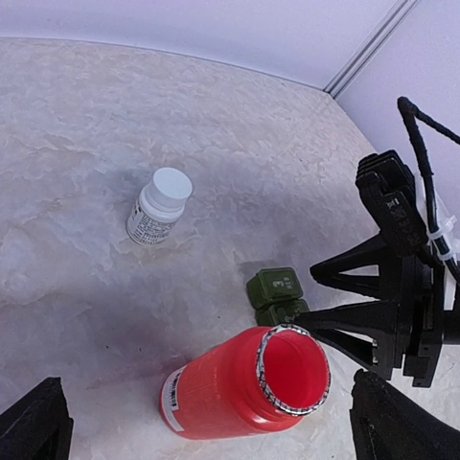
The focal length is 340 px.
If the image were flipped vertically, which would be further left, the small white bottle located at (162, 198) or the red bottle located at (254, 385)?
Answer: the small white bottle
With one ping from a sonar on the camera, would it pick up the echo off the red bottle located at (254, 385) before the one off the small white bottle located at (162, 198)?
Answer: yes
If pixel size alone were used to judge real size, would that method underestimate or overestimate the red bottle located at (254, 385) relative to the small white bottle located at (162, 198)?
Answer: overestimate
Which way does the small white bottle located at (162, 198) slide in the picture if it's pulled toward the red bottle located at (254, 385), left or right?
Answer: right
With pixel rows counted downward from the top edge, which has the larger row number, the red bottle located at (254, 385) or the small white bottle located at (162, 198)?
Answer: the red bottle
